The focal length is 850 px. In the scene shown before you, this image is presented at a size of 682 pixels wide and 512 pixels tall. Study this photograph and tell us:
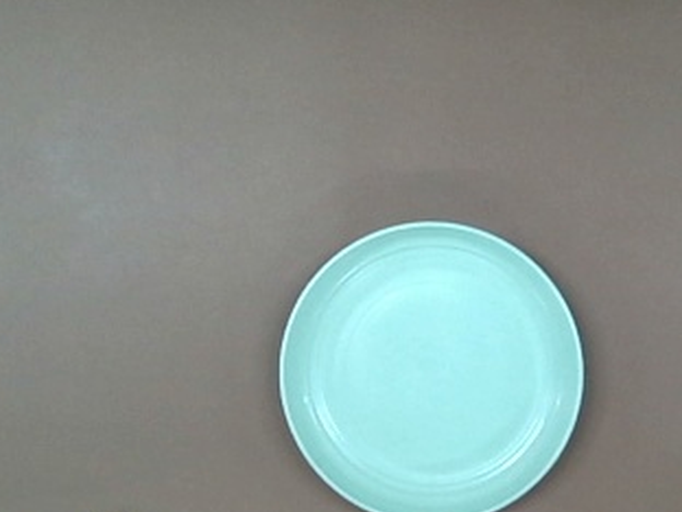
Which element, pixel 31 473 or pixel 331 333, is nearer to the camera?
pixel 331 333

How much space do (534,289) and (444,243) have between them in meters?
0.066

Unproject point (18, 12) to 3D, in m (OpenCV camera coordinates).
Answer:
(-0.219, -0.166, 0.636)

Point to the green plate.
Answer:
(431, 373)

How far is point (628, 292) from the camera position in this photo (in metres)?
0.548

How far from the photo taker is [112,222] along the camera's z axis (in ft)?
2.026

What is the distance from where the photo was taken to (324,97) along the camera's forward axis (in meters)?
0.592

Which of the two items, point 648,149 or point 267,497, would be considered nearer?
point 648,149

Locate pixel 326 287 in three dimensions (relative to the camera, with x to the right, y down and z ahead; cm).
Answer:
(-0.8, 2.2, 56.8)

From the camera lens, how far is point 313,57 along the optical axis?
1.951 feet

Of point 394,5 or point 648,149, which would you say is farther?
point 394,5

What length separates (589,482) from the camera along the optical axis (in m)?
0.547

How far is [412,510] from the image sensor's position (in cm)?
55.2

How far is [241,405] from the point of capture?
595 millimetres

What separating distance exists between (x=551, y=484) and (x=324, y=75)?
1.042 ft

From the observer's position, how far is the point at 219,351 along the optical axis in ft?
1.967

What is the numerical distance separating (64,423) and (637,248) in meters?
0.416

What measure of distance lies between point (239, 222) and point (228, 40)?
0.404 feet
